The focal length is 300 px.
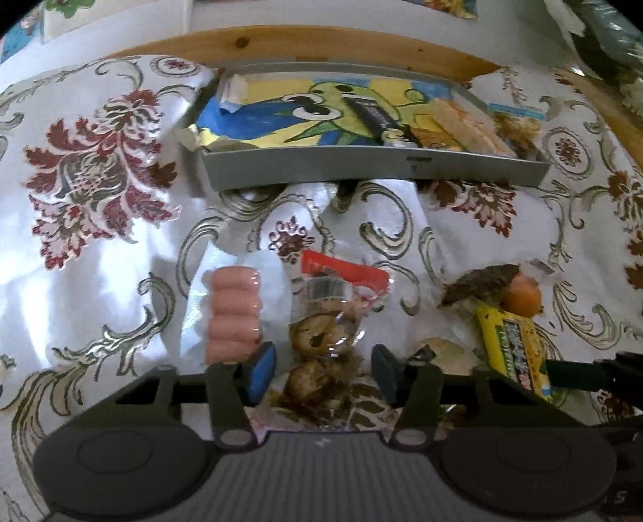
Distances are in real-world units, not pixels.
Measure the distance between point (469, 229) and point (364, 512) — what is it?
24.2cm

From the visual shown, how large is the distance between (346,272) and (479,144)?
0.22 m

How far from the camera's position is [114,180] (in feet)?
0.60

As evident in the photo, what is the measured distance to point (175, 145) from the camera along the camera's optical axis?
227mm

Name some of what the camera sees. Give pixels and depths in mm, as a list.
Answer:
- cloth-covered desk (101,249): 160 mm

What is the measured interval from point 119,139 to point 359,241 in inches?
8.84

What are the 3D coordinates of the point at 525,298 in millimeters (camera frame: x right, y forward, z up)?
(156, 193, -16)

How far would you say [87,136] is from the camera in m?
0.18

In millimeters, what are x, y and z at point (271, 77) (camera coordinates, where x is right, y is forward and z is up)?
(-75, 345, 284)

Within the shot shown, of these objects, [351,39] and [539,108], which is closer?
[539,108]

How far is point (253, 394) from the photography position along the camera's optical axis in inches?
3.76

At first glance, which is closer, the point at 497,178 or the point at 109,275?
the point at 109,275

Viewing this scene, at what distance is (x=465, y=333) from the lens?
0.618ft

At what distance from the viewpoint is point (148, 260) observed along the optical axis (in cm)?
18.4

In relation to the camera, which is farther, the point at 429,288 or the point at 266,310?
the point at 429,288

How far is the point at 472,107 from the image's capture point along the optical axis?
0.35m

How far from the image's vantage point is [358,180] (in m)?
0.24

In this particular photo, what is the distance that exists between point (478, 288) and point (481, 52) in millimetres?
575
